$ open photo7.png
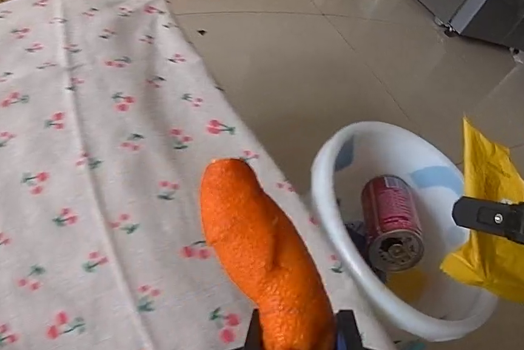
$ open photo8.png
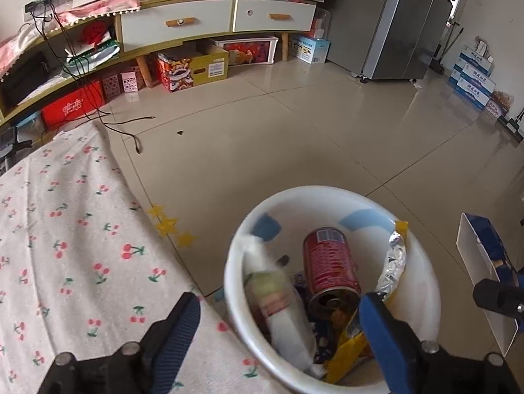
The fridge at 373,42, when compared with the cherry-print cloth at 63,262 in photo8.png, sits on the right.
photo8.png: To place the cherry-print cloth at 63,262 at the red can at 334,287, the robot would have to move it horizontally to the right in the image.
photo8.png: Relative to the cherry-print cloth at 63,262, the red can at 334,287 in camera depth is farther.
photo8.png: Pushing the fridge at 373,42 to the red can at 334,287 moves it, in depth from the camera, closer
